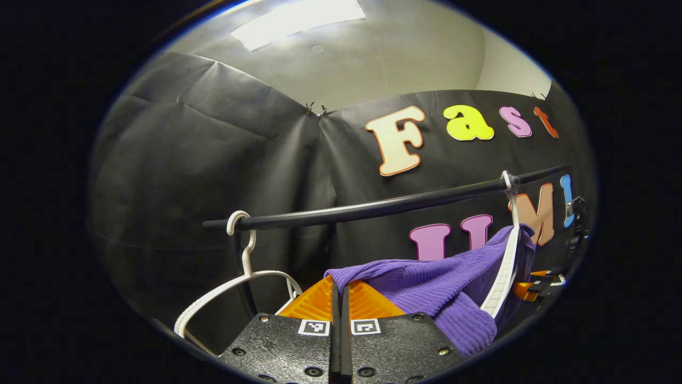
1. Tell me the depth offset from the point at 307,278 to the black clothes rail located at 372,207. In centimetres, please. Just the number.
-31.1
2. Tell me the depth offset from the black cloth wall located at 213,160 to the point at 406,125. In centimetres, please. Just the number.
28.6
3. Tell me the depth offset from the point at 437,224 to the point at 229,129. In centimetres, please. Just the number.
-14.7
